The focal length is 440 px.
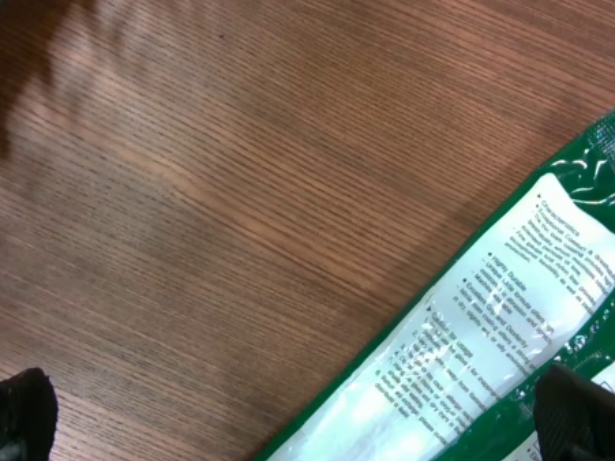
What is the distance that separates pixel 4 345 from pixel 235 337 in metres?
0.098

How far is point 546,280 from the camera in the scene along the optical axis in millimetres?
178

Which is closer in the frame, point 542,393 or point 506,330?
point 542,393

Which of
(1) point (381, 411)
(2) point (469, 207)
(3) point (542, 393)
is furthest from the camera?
(2) point (469, 207)

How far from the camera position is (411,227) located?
19.3 cm

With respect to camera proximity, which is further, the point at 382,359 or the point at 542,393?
the point at 382,359

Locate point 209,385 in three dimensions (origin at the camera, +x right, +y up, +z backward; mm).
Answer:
(-42, -66, -187)

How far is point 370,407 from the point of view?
0.171 metres

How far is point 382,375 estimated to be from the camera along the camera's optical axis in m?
0.172

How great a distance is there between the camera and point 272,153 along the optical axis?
7.61 inches

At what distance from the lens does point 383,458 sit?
0.173 metres

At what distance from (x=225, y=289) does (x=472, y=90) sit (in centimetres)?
14.0

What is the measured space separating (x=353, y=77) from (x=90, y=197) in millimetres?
126

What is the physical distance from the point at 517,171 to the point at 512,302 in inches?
2.34

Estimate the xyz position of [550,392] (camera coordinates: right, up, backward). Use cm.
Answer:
(4.7, -3.1, -8.4)

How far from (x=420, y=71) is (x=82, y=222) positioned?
162 mm

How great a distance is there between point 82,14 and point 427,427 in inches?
9.01

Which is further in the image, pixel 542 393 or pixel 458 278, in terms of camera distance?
pixel 458 278

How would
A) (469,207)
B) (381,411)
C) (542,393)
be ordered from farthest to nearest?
1. (469,207)
2. (381,411)
3. (542,393)

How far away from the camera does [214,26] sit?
0.196 metres

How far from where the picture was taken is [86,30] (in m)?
0.194

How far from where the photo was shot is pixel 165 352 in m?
0.187

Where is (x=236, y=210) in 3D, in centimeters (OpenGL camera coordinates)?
(-3.1, 0.8, -19.1)
